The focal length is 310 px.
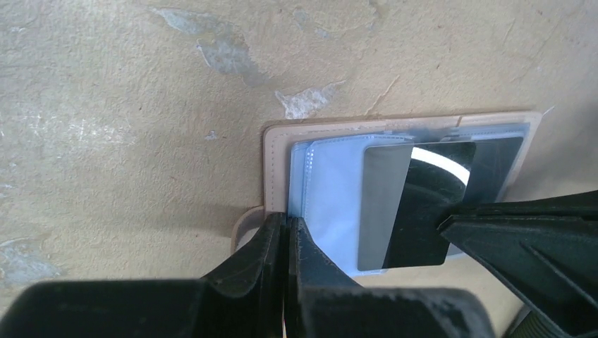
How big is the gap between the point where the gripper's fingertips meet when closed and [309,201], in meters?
0.015

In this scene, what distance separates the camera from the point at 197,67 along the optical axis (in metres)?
0.111

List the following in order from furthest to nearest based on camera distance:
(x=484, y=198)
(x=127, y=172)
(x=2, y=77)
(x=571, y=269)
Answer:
(x=484, y=198)
(x=571, y=269)
(x=127, y=172)
(x=2, y=77)

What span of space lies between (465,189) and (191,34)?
0.563 ft

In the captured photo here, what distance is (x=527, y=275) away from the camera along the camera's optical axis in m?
0.159

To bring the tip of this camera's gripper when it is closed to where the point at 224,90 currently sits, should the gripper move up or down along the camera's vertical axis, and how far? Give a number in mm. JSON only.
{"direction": "up", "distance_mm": 55}

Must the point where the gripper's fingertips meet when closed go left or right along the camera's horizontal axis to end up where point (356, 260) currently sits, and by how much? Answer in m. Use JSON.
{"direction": "right", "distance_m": 0.040}

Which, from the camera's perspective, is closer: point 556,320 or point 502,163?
point 556,320

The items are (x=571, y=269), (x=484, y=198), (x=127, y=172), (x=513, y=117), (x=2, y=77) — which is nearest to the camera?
(x=2, y=77)

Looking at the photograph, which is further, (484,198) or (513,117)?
(484,198)

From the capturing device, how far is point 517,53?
154 mm

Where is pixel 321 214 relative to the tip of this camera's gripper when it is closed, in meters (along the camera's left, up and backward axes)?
(-0.017, 0.001, -0.012)

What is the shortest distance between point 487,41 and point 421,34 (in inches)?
1.54

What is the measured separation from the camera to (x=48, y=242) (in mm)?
124

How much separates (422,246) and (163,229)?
0.493 ft

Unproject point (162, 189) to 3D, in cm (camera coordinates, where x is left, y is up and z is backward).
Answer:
(6.0, -0.8, -12.9)

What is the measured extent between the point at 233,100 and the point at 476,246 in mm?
147

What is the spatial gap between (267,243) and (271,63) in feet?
0.223

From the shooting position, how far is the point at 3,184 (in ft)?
0.356

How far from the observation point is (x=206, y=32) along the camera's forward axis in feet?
0.348

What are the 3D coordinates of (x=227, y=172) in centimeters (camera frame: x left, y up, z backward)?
(3.3, -0.1, -13.5)

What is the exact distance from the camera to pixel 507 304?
303 mm

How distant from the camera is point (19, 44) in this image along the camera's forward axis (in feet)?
0.301

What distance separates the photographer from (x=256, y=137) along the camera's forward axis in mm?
131

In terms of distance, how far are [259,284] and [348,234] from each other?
0.363ft

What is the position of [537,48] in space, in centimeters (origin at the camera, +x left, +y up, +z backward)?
(-12.2, 6.4, -15.6)

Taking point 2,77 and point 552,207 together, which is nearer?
point 2,77
